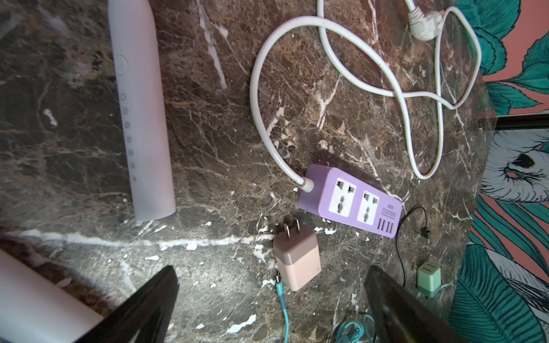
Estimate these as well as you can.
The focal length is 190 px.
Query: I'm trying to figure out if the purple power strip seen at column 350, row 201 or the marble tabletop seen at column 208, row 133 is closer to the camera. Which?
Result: the marble tabletop
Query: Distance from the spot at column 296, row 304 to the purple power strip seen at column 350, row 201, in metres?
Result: 0.129 metres
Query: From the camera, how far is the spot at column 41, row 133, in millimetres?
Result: 111 millimetres
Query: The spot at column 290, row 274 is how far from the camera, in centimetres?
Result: 18.2 centimetres
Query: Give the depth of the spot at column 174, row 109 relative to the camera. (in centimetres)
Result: 14.4 centimetres
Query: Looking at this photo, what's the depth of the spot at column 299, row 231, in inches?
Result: 7.7 inches
